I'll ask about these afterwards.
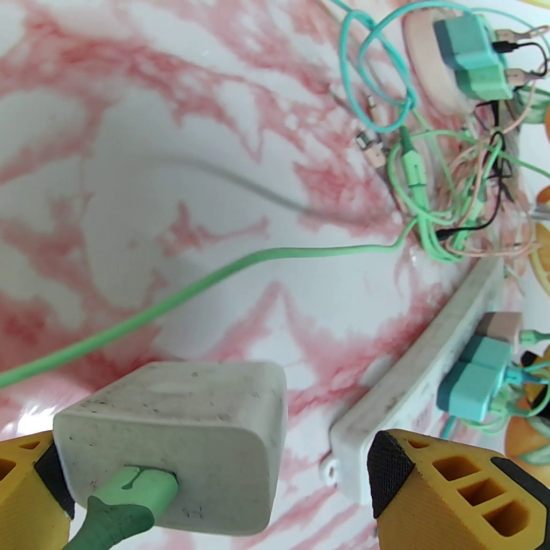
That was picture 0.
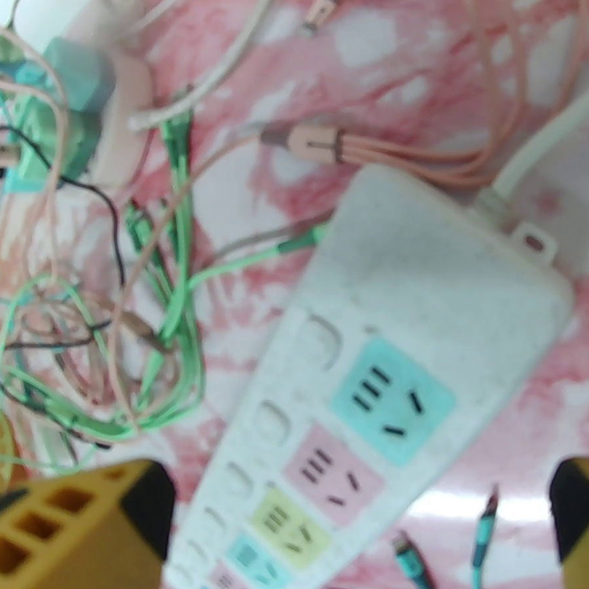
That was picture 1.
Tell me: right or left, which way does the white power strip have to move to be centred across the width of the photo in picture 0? left
